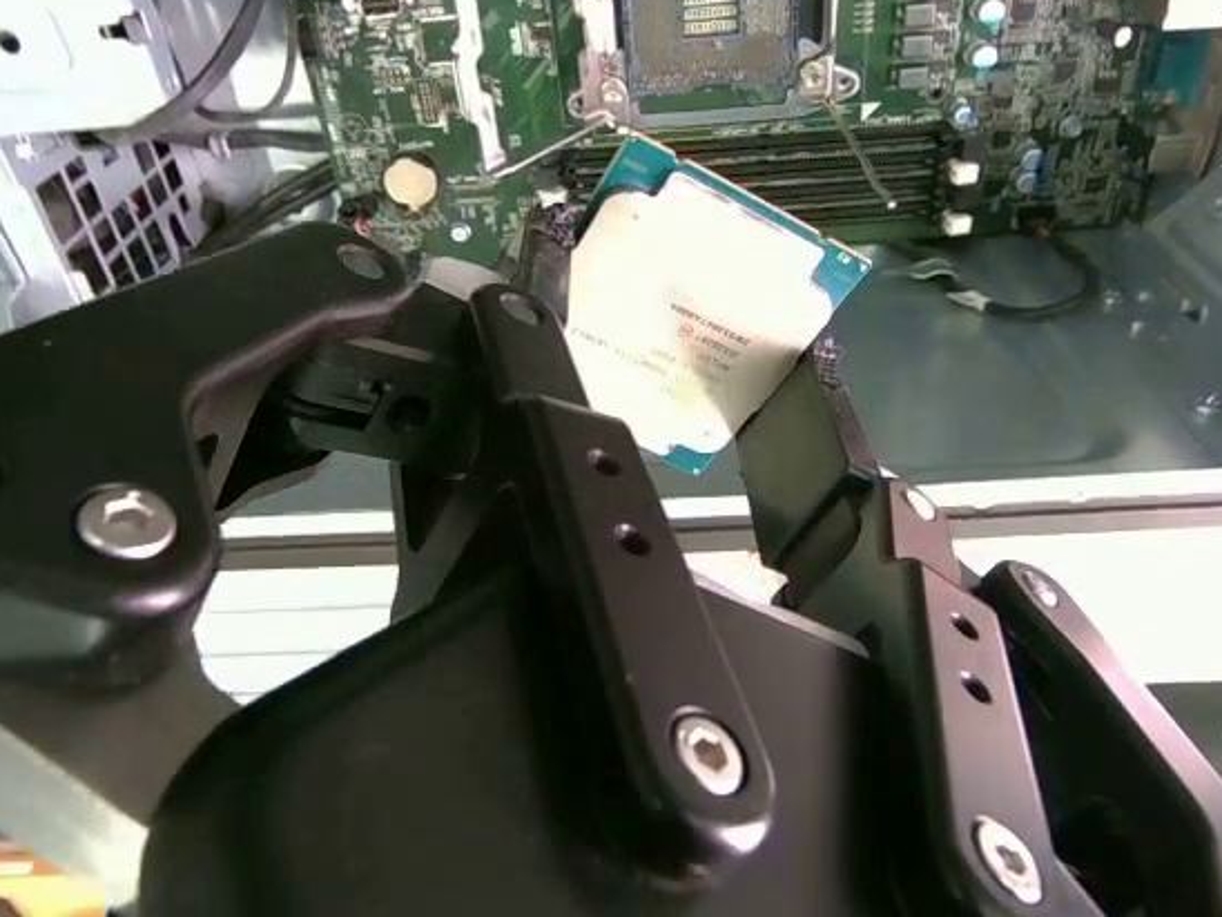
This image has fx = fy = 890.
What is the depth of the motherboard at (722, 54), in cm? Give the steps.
Physical size: about 30.5 cm
Edge pixels: (304, 54), (1205, 54)
Apparent size = 1205 - 304 = 901 px
Depth = focal length * physical size / apparent size = 890 * 30.5 / 901 = 30.1 cm
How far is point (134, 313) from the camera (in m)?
0.081
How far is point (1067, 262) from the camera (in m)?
0.320
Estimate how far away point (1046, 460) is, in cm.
23.8
